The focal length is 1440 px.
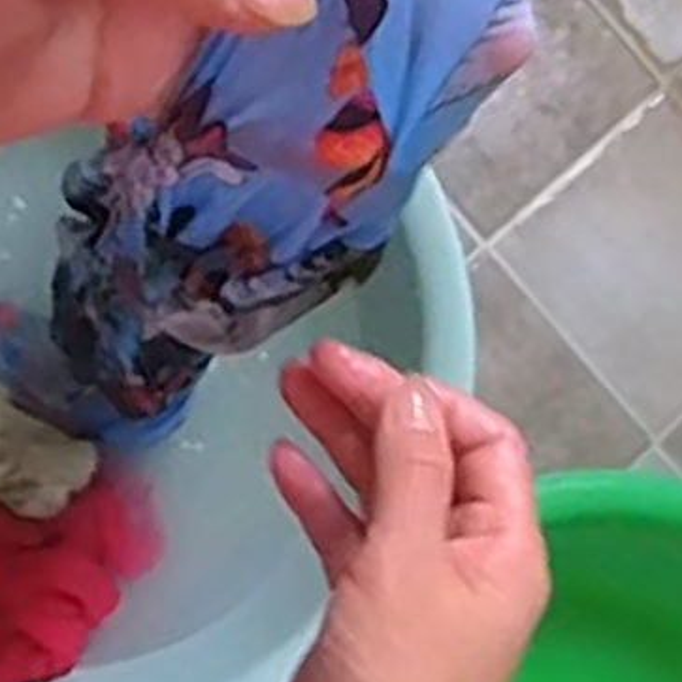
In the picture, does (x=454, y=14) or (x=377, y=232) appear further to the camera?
(x=377, y=232)

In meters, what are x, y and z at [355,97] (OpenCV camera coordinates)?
(0.003, -0.053, 0.309)

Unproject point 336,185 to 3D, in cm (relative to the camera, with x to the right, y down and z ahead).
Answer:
(-0.1, -3.5, 32.1)

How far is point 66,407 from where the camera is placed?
0.720 meters

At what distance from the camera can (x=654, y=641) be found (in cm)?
75.5

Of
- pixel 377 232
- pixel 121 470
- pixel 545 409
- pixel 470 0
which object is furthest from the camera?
pixel 545 409

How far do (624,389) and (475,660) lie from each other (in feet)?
1.592

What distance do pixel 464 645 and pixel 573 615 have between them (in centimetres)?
40.8

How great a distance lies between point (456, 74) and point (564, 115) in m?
0.550

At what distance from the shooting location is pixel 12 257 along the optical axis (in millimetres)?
739

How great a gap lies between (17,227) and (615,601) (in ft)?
1.204

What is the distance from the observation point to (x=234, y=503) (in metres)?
0.744

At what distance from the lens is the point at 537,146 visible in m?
0.842

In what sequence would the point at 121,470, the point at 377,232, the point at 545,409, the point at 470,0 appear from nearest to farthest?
the point at 470,0, the point at 377,232, the point at 121,470, the point at 545,409

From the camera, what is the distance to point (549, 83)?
0.847 meters

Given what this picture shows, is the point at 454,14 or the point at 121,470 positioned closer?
the point at 454,14

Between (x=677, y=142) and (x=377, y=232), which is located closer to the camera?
(x=377, y=232)

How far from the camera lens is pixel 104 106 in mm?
315

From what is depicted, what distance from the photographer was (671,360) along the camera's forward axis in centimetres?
84.3

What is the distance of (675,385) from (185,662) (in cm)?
33.7

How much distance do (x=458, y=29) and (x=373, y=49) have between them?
0.019 metres

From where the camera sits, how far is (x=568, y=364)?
82.6 cm

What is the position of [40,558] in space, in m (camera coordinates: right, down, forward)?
(-0.143, 0.103, 0.687)
